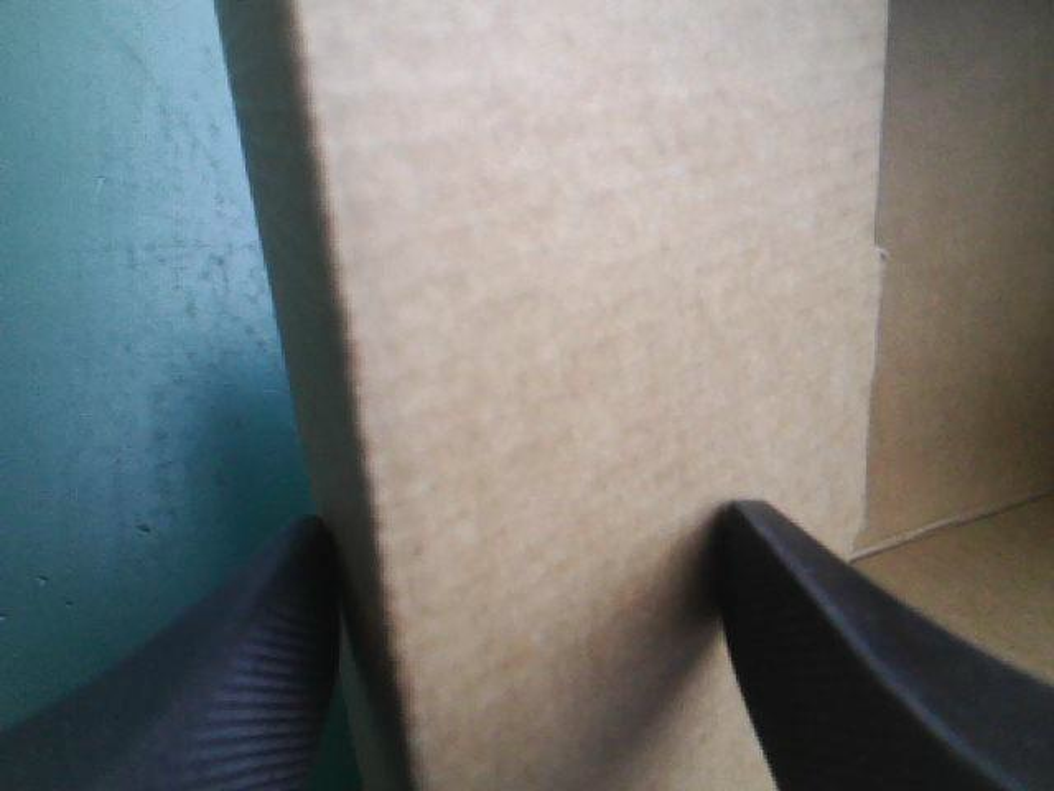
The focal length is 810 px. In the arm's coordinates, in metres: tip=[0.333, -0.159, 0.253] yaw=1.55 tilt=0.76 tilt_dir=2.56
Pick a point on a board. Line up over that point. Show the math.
Board: pixel (577, 330)
Spot straight below the gripper: (531, 568)
Gap right in the image ~ -0.010 m, ignoring height (the point only appears right of the landing spot because of the viewpoint)
Gap up in the image ~ 0.027 m
Image right, in the arm's axes = (cos(yaw), sin(yaw)) = (cos(1.55), sin(1.55)) = (0.021, 1.000)
Image up, in the arm's axes = (-sin(yaw), cos(yaw)) = (-1.000, 0.021)
Move = gap right * image right + gap up * image up = -0.010 * (0.021, 1.000) + 0.027 * (-1.000, 0.021) = (-0.027, -0.009) m
New position = tip + move = (0.333, -0.159) + (-0.027, -0.009) = (0.306, -0.168) m
Length of the move = sqrt((-0.027)**2 + (-0.009)**2) = 0.028 m
Already lined up (within 0.02 m)? 0.028 >= 0.02, so no
